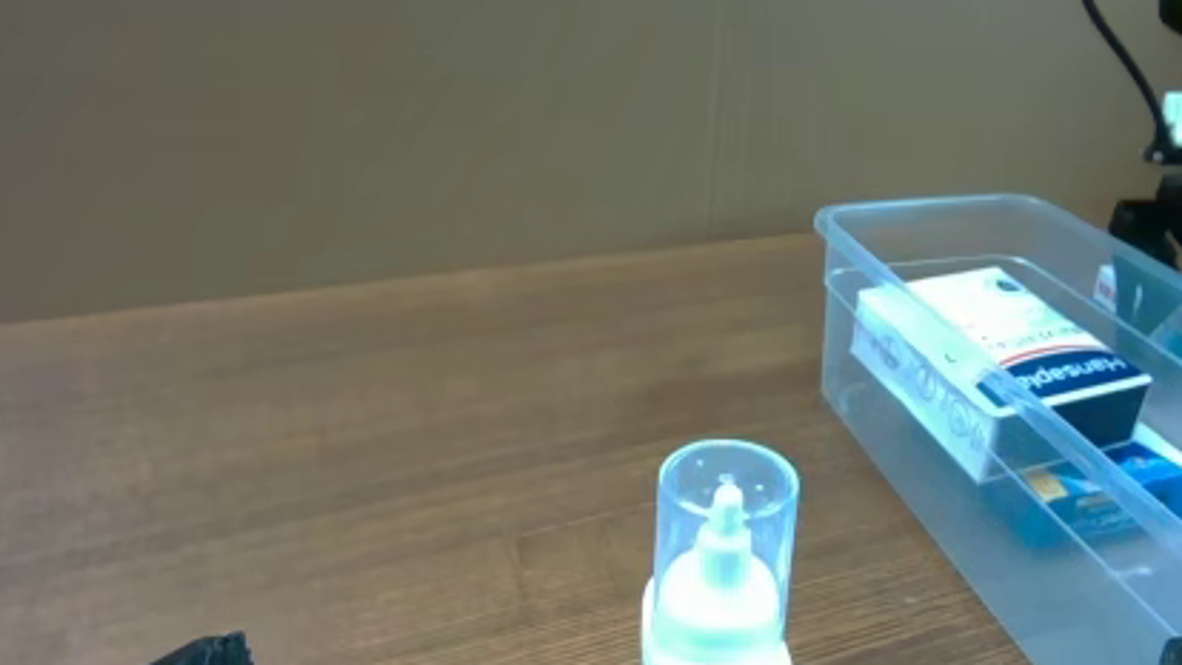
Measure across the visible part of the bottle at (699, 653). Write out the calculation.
True size ~ 3.0 cm
Opposite edges: (642, 652), (788, 655)
Apparent size = sqrt((788 - 642)**2 + (655 - 652)**2) = 146 px
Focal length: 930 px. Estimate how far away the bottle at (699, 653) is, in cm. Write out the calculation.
Depth = focal length * true size / apparent size = 930 * 3.0 / 146 = 19.1 cm
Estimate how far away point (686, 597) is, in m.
0.187
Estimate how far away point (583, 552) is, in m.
0.379
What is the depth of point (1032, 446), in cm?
31.2
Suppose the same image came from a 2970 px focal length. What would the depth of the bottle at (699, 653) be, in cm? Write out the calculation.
Depth = focal length * true size / apparent size = 2970 * 3.0 / 146 = 61.0 cm
